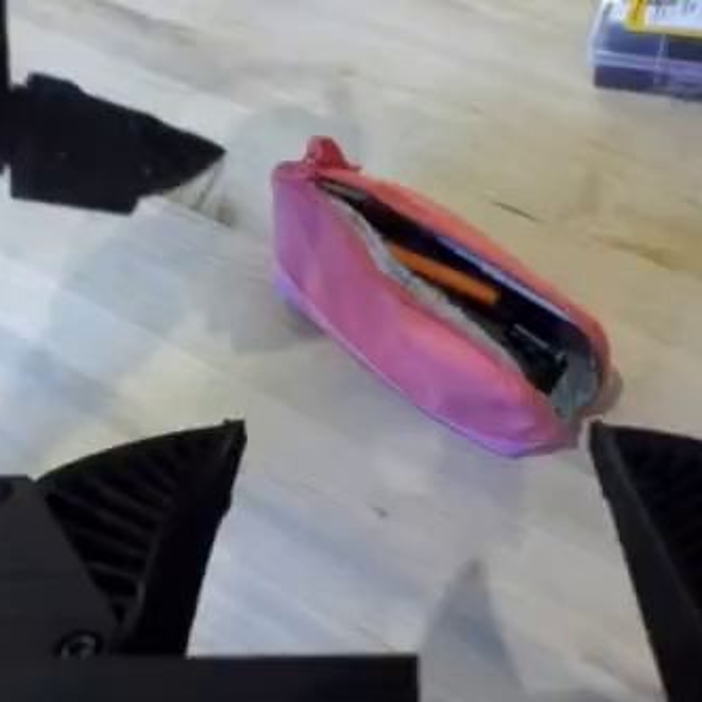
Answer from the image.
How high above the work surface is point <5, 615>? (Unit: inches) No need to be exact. 14 inches
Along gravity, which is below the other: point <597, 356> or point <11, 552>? Point <597, 356>
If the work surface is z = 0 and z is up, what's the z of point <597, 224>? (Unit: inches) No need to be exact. 0 inches
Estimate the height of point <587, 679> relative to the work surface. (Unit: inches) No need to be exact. 0 inches
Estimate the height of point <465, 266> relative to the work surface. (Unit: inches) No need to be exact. 3 inches
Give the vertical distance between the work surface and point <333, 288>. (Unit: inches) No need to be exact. 2 inches
